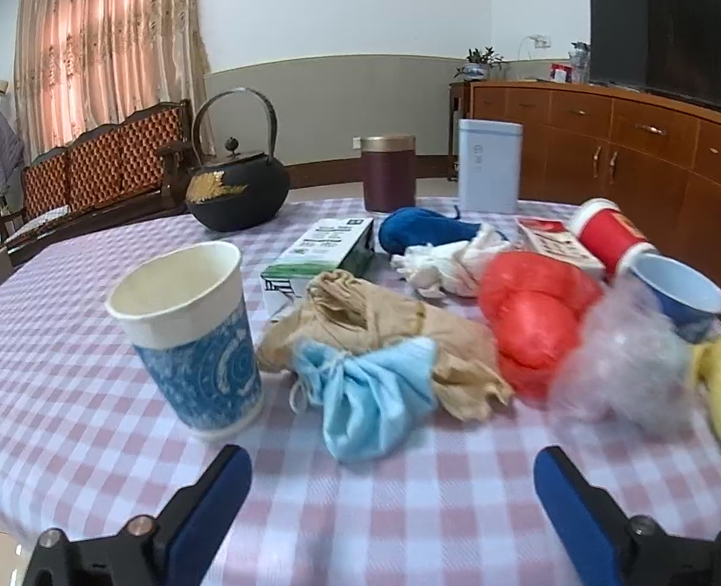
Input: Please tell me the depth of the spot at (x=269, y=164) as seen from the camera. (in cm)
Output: 43.8 centimetres
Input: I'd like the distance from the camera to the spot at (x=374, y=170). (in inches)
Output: 17.4 inches
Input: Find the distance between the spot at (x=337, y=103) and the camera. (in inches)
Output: 90.8 inches
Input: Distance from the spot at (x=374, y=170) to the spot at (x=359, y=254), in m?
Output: 0.192 metres
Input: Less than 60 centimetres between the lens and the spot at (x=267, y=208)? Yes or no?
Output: yes
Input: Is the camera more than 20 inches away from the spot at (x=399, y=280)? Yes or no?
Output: no
